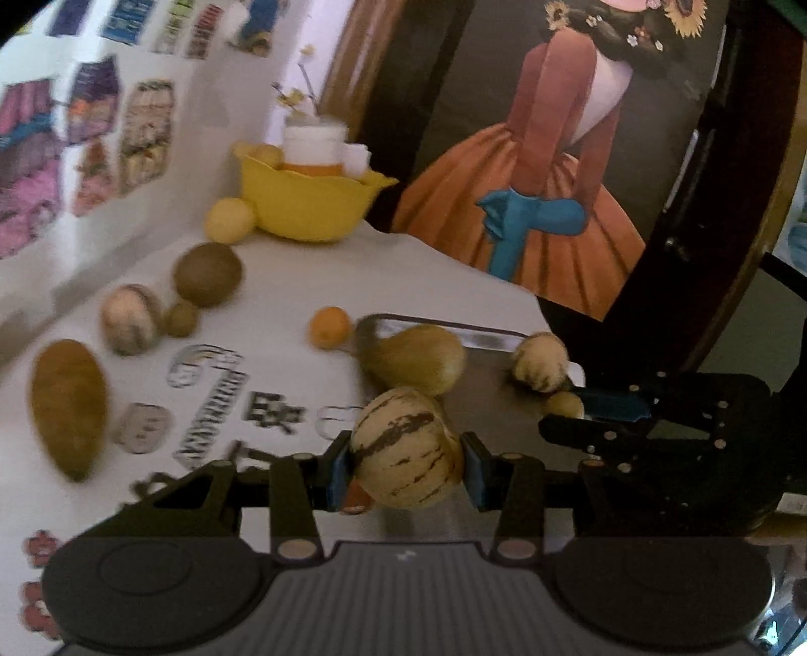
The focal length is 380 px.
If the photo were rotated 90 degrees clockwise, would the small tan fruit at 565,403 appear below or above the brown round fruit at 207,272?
below
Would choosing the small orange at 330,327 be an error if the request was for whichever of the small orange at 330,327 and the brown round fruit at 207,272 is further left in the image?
yes
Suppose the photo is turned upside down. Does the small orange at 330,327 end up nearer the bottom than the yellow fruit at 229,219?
no
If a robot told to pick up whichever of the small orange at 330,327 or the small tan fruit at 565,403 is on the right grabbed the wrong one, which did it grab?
the small orange
